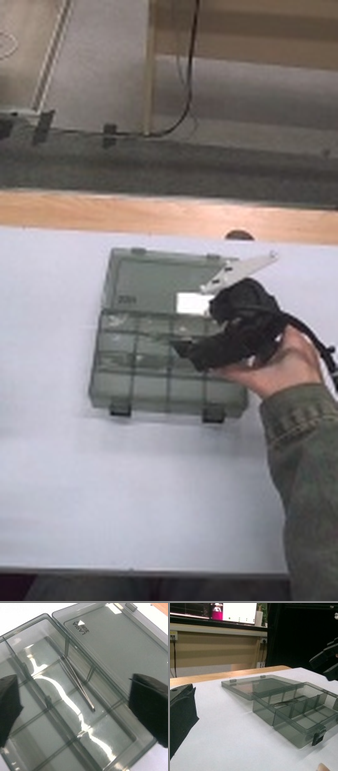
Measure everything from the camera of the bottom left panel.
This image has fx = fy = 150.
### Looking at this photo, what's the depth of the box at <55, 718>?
18.4 cm

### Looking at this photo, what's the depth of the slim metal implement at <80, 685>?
20.6 cm

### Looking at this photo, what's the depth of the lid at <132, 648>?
24.1 cm

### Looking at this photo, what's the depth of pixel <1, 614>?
23.3 cm

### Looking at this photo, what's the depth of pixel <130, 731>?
19.3 cm

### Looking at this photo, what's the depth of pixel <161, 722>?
8.0 cm

